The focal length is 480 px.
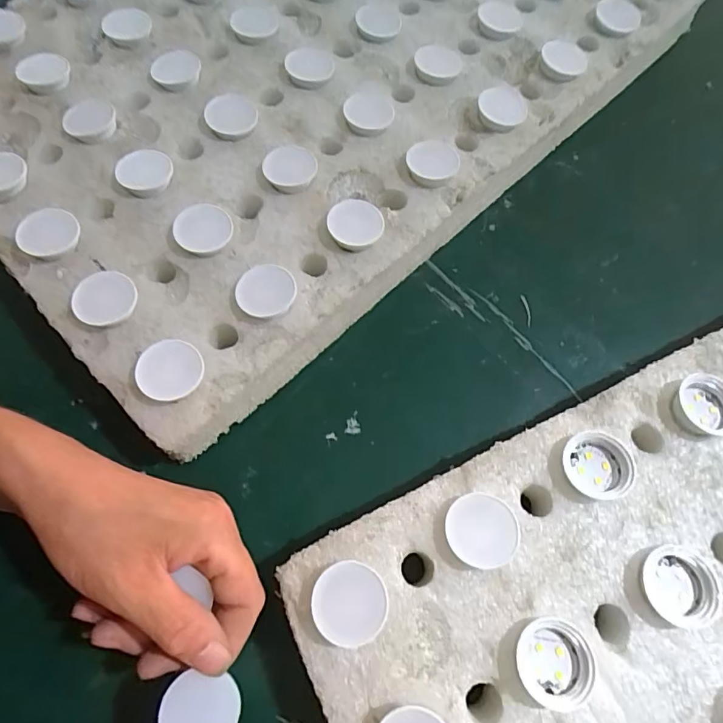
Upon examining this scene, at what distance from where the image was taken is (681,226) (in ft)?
1.158

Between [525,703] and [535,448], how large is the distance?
115 mm

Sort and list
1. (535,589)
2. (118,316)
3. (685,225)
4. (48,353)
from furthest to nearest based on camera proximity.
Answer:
(685,225), (48,353), (118,316), (535,589)

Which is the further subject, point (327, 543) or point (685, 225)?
point (685, 225)

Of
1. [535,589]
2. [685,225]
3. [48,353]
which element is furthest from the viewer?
[685,225]

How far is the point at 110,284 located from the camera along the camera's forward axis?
0.922ft

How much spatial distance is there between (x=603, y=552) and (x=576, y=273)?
0.190 m

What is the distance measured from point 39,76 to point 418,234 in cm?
29.2

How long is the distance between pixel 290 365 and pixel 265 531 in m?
0.096

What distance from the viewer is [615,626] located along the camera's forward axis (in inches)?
8.86

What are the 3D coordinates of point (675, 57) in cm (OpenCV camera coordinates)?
(28.1, -27.2, 43.2)

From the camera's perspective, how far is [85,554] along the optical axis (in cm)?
20.1

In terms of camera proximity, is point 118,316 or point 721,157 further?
point 721,157

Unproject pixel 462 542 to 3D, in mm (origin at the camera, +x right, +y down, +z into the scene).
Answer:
(48, 86, 231)

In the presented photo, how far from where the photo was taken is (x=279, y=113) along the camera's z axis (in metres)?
0.341

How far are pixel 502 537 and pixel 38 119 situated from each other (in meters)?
0.400

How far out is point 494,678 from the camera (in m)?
0.217

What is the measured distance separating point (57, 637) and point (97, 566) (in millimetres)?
91

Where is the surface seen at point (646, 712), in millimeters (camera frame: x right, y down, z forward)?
(125, 154, 213)

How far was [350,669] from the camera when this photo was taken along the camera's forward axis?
0.218 m

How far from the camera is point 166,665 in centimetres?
21.5

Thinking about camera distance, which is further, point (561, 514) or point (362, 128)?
point (362, 128)

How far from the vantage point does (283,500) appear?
28.2 cm
